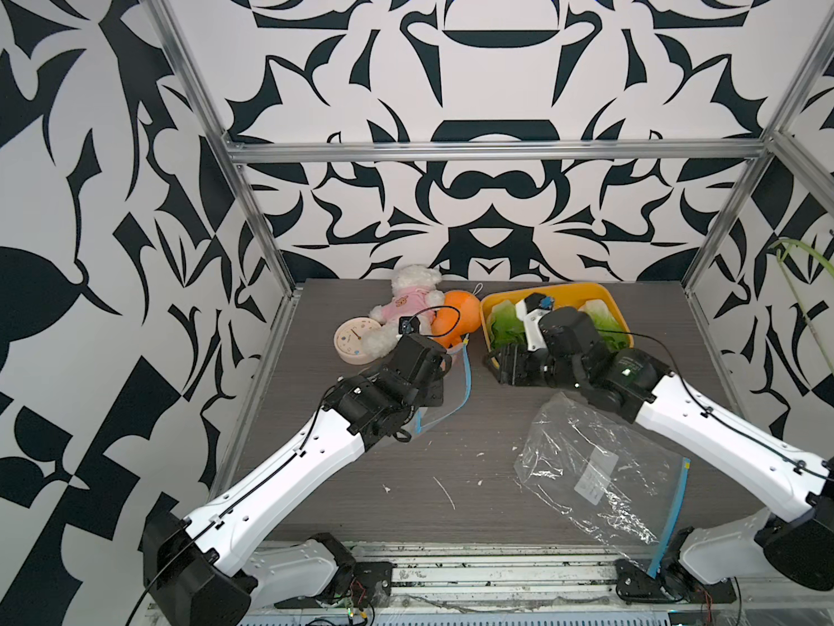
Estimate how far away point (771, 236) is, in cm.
95.9
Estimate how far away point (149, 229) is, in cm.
74.3
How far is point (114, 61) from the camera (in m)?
0.673
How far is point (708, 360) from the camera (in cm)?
108.6
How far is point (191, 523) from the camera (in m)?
0.406
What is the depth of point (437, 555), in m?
0.801
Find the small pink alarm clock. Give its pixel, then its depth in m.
(348, 346), 1.051 m
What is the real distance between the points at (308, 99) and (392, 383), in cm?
66.9
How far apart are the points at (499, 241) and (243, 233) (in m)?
0.652
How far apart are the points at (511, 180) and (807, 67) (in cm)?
60.9
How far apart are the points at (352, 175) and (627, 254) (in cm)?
76.9
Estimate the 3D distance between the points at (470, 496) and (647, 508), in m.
0.349
